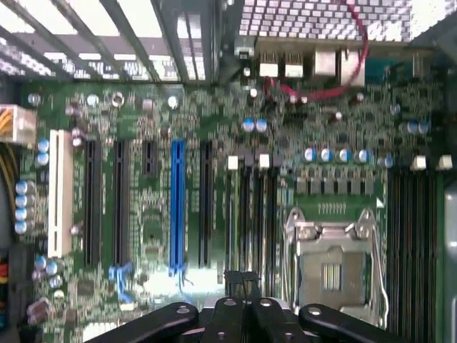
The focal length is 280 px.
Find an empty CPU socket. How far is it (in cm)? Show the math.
Location: (332, 269)
Edges: (286, 263), (378, 264)
Size in the image = sqrt((378 - 286)^2 + (264 - 263)^2) = 92 px
Real size: about 7.2 cm
Depth = focal length * real size / size in the image = 280 * 7.2 / 92 = 21.9 cm
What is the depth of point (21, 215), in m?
0.194
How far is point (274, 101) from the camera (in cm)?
19.9
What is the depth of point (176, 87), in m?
0.210
